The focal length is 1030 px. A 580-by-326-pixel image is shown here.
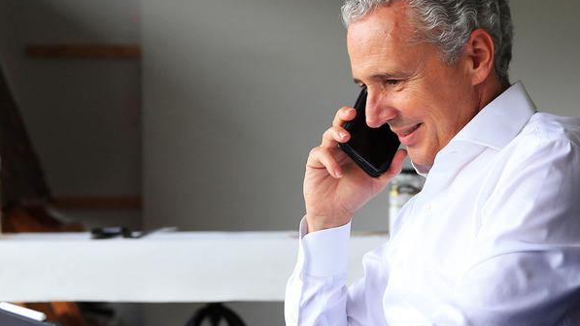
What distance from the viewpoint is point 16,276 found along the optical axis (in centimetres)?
261

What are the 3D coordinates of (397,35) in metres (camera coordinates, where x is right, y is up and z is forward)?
(0.16, 0.19, 1.49)

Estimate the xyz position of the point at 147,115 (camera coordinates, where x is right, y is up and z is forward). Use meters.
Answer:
(-0.68, 0.22, 5.00)

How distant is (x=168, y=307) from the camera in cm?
502

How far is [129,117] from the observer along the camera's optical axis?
5096 mm

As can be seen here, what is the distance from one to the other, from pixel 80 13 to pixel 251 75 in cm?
88

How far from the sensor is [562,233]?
126 centimetres

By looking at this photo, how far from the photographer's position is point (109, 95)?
5085 millimetres

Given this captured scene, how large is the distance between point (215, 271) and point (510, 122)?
1.23m

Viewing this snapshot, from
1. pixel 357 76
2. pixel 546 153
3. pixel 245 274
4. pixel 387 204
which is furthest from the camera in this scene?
pixel 387 204

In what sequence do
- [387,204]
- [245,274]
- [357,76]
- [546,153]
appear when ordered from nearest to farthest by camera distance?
1. [546,153]
2. [357,76]
3. [245,274]
4. [387,204]

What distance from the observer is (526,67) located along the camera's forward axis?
489 centimetres

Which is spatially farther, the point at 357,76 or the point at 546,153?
the point at 357,76

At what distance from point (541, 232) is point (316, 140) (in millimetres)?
3741

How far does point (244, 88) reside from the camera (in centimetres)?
500

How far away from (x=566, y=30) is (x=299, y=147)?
55.0 inches

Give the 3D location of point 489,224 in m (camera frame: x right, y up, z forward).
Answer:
(0.25, -0.08, 1.29)

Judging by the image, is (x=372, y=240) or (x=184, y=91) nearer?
(x=372, y=240)

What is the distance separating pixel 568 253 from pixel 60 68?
4.13 metres

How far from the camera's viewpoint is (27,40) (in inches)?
199

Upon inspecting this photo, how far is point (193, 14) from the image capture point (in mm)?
5005

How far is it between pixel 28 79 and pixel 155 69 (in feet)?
2.04

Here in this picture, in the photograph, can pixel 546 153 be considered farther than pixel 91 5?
No
